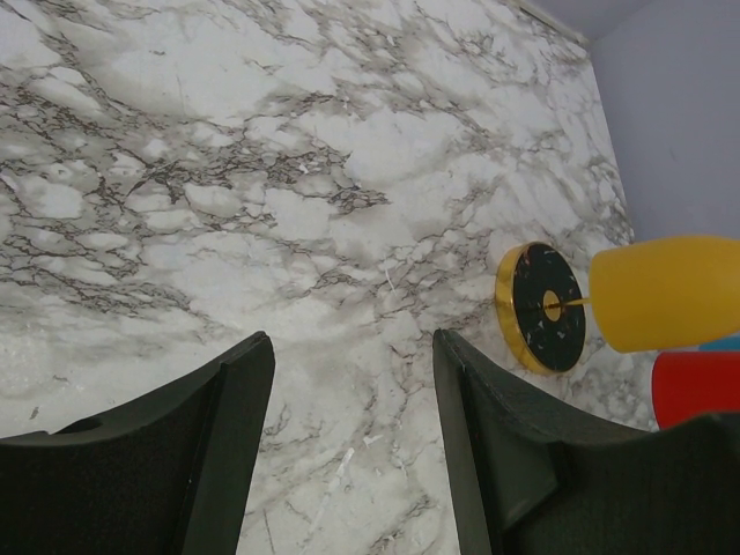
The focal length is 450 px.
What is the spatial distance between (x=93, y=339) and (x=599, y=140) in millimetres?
788

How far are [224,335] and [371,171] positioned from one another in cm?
20.3

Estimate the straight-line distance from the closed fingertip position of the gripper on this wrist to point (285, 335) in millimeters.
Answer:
188

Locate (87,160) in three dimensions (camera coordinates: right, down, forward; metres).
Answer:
(-0.173, -0.074, 0.270)

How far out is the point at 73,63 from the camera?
0.907 feet

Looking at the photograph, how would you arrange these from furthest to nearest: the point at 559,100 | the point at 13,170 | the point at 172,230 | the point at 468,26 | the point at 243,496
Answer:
the point at 559,100
the point at 468,26
the point at 172,230
the point at 13,170
the point at 243,496

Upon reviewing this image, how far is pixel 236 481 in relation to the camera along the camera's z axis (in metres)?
0.11

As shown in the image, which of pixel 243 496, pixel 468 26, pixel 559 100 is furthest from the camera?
pixel 559 100

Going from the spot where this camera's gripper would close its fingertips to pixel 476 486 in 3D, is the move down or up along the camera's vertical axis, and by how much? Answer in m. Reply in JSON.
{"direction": "down", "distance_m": 0.022}

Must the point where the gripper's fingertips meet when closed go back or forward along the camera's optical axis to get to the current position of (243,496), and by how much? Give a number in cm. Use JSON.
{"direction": "back", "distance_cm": 3.4}

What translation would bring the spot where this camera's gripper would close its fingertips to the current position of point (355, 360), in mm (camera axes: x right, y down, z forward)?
(-8, 43, 213)

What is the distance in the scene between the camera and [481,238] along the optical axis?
49.7 cm

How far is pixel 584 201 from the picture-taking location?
2.209ft

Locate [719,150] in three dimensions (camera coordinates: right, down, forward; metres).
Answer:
(0.543, -0.209, 0.704)

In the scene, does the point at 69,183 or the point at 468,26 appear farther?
the point at 468,26

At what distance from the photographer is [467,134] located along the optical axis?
52.2 centimetres

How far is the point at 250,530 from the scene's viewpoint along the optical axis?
0.28 m

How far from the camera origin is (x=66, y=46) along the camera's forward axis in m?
0.28

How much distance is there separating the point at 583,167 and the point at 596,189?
0.04m

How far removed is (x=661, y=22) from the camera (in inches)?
29.90

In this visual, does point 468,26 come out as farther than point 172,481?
Yes

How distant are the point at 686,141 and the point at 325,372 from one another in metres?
0.74

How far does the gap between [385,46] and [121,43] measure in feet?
0.85

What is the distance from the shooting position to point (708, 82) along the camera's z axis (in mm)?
713

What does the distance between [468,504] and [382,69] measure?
1.444 feet

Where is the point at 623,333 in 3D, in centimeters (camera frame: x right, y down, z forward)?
(17.9, 3.6, 32.3)

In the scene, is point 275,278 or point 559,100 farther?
point 559,100
